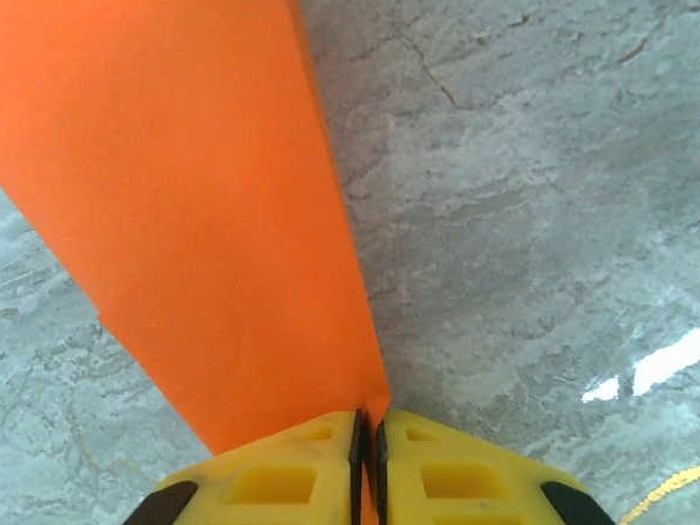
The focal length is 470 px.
Relative to the camera, the paper at x=192, y=213 sits at a depth of 100 millimetres.
The spot at x=476, y=397 lies at roughly 91 millimetres from the camera.
Seen from the camera, the spot at x=11, y=56 lies at a depth of 101 millimetres.
In this image, the depth of the spot at x=442, y=253 is roughly 91 millimetres.
The depth at the spot at x=601, y=196 is 84 millimetres.
Measured from the camera, the spot at x=237, y=334 is 101 millimetres away.
The segment joining the paper at x=192, y=213 and the spot at x=429, y=413 has a length of 64 millimetres.
